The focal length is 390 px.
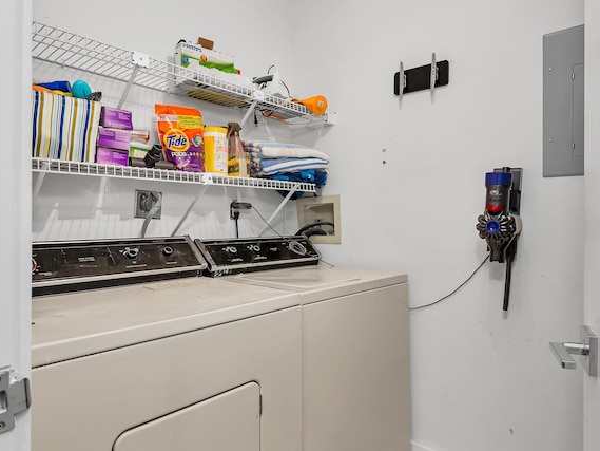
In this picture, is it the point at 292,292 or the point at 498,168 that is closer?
the point at 292,292

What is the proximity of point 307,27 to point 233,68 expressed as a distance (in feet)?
2.32

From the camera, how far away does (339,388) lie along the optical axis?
4.57 ft

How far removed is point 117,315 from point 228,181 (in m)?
0.86

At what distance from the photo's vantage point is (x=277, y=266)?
1917 millimetres

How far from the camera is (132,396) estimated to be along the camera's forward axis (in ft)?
2.84

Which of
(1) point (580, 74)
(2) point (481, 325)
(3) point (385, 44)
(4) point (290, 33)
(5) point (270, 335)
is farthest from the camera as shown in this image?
(4) point (290, 33)

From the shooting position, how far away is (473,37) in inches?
65.8

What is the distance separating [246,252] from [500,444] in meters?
1.35

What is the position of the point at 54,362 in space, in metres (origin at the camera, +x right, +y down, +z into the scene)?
(-0.46, 0.26, 0.76)

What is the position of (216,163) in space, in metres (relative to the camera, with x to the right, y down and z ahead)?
(-0.36, -0.27, 1.71)

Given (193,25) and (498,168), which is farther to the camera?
(193,25)

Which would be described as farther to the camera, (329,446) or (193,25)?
(193,25)

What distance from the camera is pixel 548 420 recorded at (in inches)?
58.6

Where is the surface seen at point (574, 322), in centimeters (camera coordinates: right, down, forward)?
(102, 36, 143)

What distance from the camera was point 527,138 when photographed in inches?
60.5

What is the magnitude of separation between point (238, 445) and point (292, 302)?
0.41m

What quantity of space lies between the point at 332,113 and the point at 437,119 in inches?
23.4

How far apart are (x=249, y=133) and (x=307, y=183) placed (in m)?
0.44

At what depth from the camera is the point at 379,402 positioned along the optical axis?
1.59 m

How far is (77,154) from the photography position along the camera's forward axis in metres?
1.31

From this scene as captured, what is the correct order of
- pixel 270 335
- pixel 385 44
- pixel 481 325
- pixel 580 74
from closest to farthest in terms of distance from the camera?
pixel 270 335 → pixel 580 74 → pixel 481 325 → pixel 385 44

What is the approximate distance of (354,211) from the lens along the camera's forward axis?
208 cm
